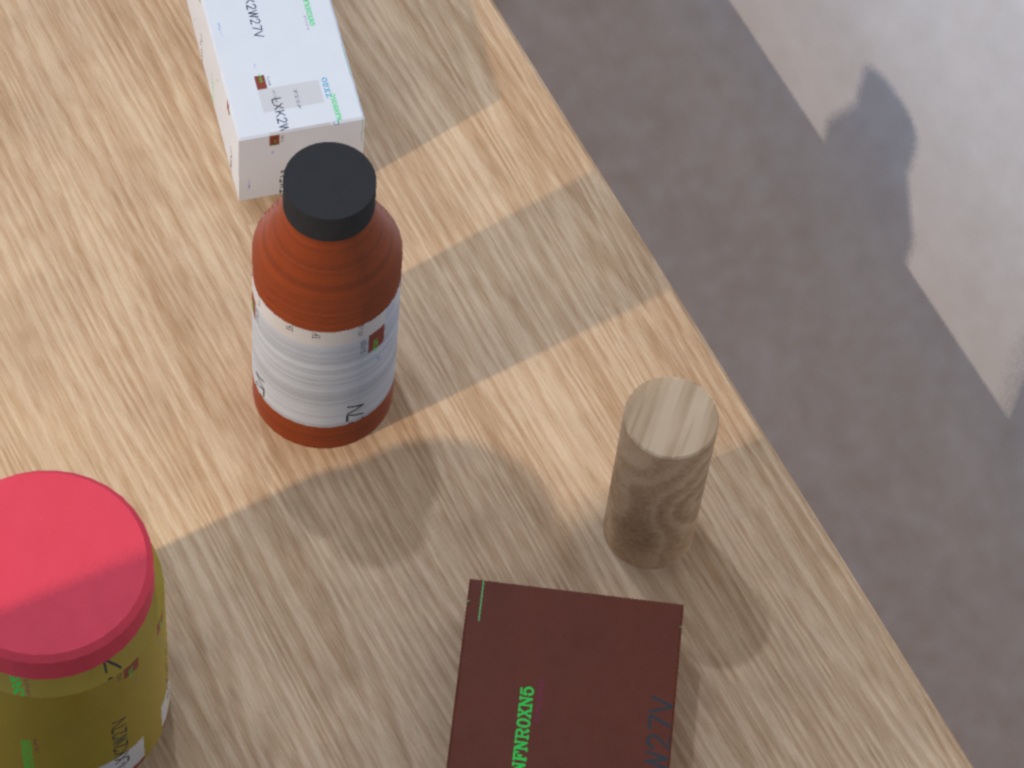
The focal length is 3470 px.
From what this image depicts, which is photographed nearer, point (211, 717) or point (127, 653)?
point (127, 653)

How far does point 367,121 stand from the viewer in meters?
1.282

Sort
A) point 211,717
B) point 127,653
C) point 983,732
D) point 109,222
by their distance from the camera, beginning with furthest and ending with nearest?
point 983,732
point 109,222
point 211,717
point 127,653

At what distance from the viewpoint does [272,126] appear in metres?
1.229

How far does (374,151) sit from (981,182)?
0.222 m

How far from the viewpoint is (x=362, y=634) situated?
3.854 feet

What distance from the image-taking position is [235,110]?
48.50 inches

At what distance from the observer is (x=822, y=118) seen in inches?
53.97

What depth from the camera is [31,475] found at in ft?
3.547

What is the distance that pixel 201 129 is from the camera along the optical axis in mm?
1275

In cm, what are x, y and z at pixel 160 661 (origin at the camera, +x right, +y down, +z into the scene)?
(-11.2, 8.8, 110.4)

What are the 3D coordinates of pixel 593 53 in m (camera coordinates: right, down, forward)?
(0.037, -0.151, 1.579)

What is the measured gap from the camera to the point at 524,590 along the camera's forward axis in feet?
3.789

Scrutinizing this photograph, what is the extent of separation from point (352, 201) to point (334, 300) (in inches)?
1.55

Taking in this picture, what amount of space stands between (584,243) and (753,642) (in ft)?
0.555

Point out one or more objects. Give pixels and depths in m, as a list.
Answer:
- cylinder (660,471): 1.134 m

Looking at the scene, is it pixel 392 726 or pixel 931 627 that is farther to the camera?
pixel 931 627

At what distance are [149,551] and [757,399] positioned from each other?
0.536 metres
